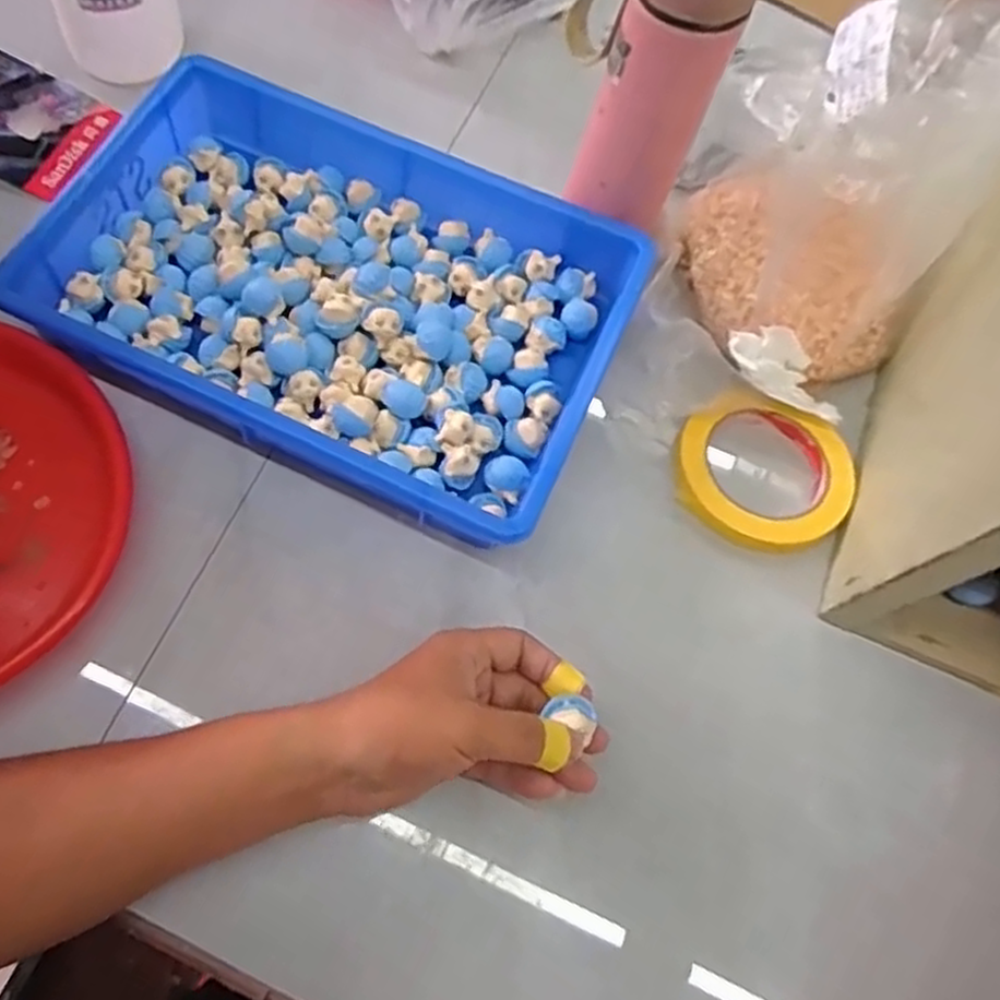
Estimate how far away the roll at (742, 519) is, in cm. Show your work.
Opposite edges: (674, 471), (856, 471)
Actual size: about 11.8 cm
Apparent size = 856 - 674 = 182 px
Focal length: about 800 px
Depth = focal length * actual size / apparent size = 800 * 11.8 / 182 = 51.9 cm
